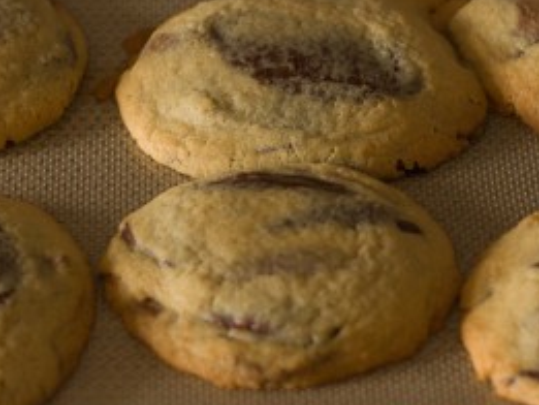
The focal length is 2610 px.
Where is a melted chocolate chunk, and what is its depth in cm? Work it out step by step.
Position in the image: (316, 65)
Endpoints: (213, 46), (422, 83)
Size in pixels = sqrt((422 - 213)^2 + (83 - 46)^2) = 212 px
True size ≈ 6.3 cm
Distance from the camera = focal length * true size / size in pixels = 2610 * 6.3 / 212 = 77.6 cm
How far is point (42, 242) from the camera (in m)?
0.726
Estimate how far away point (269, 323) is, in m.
0.700
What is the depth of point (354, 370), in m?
0.700
